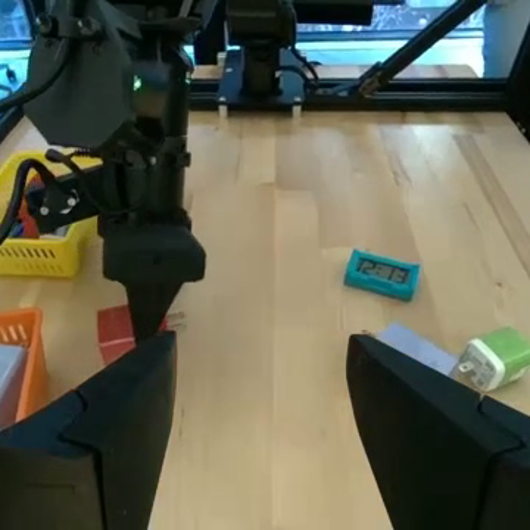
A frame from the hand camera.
<question>Drag the clock at (380, 274) horizontally toward the nearest side edge of the frame. Which of its sides is at the back, right or left? Answer in JSON.</question>
<answer>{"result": "left"}</answer>
<question>Suppose a fan blew on the yellow bin at (27, 256) from the side that faces the centre of the picture. Which way would it get pushed, right or left? Answer in JSON.</question>
<answer>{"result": "left"}</answer>
